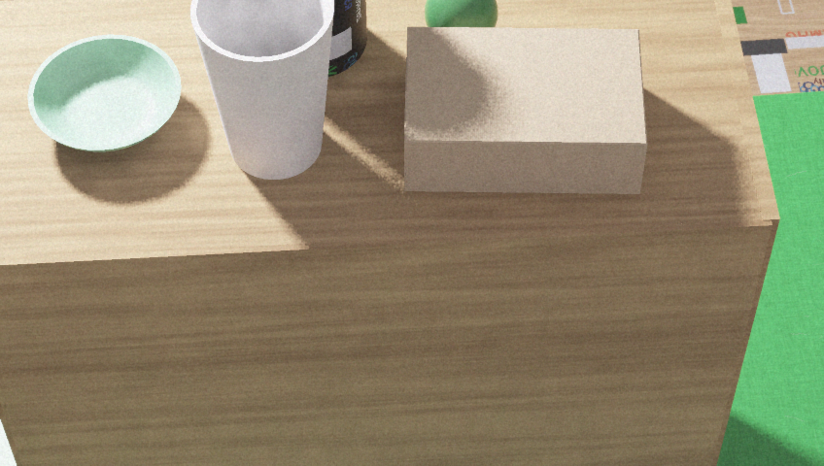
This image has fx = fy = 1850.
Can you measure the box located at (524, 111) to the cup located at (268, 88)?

Approximately 142 millimetres.

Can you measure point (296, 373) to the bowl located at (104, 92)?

Approximately 199 millimetres.

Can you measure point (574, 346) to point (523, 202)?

Approximately 118 millimetres.

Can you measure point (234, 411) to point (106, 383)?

Approximately 82 millimetres.

